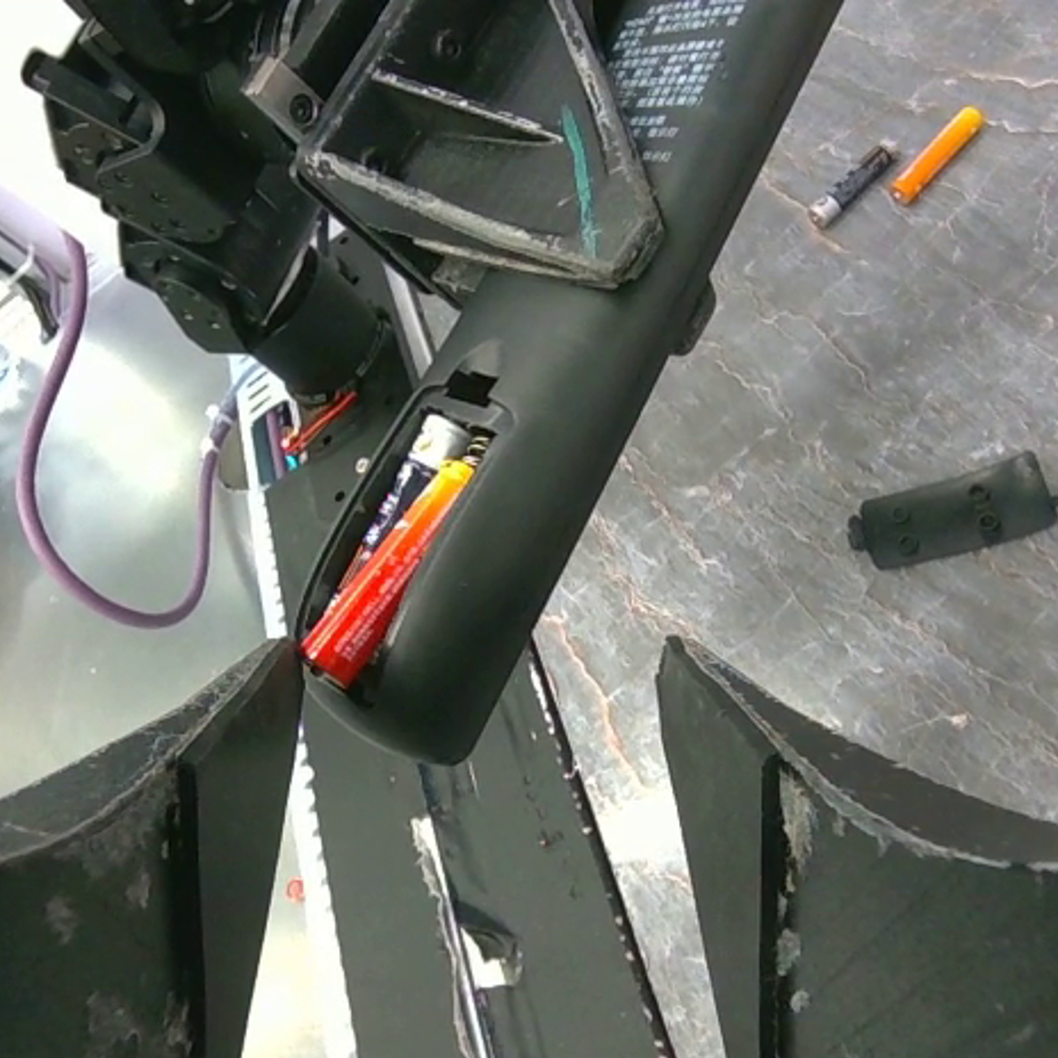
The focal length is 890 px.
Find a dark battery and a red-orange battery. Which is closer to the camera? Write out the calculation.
Dark battery: at (876, 160), depth ≈ 36.5 cm
Red-orange battery: at (345, 639), depth ≈ 15.1 cm
Depths: 15.1 < 36.5
Answer: red-orange battery
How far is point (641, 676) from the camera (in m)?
0.335
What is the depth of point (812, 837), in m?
0.079
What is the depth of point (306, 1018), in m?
0.345
